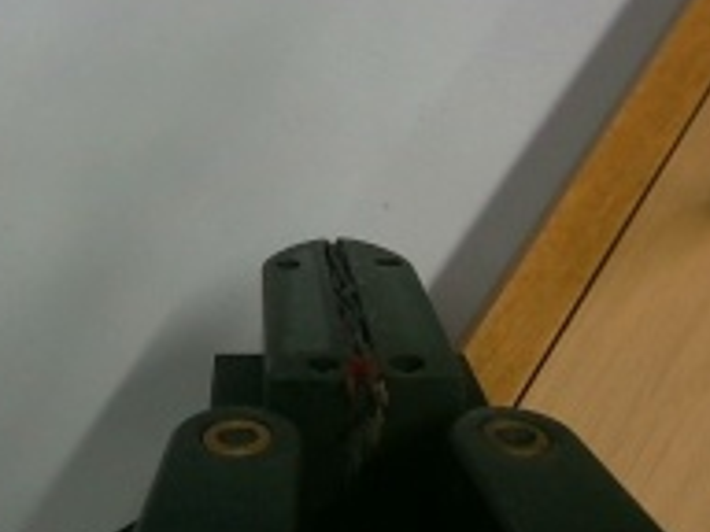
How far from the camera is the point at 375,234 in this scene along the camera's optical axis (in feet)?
0.438

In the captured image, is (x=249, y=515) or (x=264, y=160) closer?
(x=249, y=515)

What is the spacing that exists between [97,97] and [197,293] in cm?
4.0

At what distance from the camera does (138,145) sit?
13.3 centimetres

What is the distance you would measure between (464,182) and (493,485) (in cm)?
8.0

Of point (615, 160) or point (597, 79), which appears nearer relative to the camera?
point (615, 160)

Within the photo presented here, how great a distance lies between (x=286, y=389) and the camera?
0.078 m

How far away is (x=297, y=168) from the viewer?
13.6 centimetres

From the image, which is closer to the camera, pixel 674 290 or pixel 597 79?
pixel 674 290

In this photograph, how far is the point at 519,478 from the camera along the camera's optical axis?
67mm

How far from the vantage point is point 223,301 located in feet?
0.412

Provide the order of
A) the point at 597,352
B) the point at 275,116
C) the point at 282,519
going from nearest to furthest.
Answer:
the point at 282,519 → the point at 597,352 → the point at 275,116

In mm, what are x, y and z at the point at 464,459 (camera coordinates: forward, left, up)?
(70, -9, -17)

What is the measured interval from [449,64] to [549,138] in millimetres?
22

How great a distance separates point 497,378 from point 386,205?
3.6 cm

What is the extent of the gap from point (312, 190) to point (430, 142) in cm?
2.3

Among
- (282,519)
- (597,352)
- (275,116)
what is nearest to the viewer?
(282,519)

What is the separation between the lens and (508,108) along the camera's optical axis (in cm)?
14.5

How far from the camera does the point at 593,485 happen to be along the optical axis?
2.59 inches

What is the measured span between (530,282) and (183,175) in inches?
2.28

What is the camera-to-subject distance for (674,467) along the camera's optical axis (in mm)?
115

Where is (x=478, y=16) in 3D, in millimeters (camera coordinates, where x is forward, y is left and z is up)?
(152, -22, 46)

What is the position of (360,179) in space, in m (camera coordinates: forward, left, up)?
(0.136, -0.001, 0.015)
